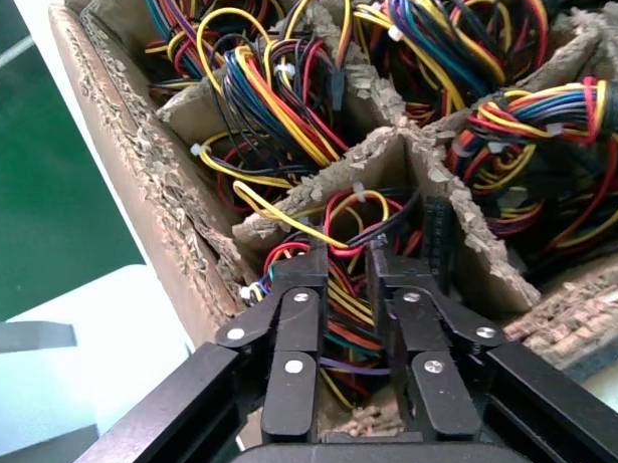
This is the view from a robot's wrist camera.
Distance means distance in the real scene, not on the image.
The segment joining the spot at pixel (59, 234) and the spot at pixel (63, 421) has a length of 27.7 in.
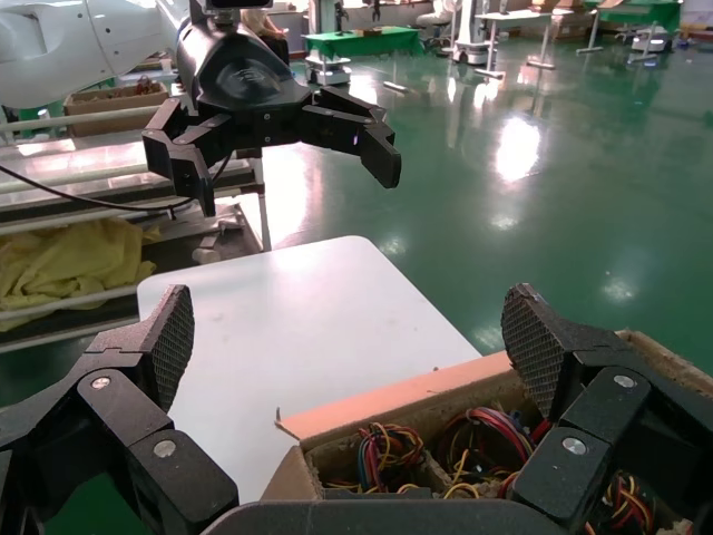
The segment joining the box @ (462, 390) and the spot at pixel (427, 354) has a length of 14.6 in.
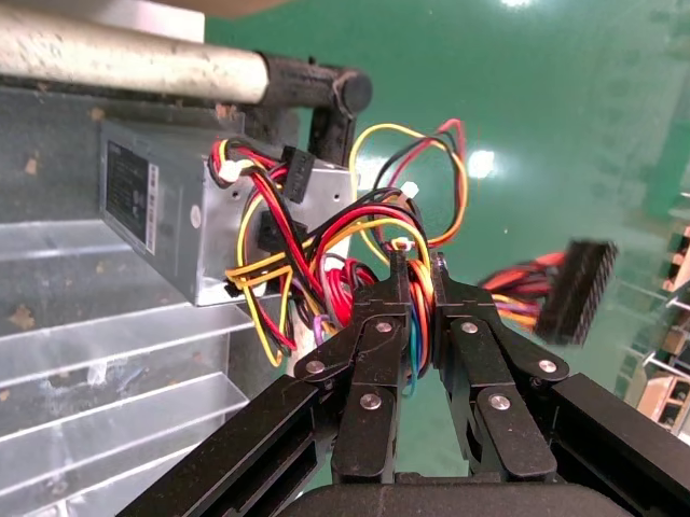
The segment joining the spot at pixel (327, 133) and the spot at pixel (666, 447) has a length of 11.1 in.
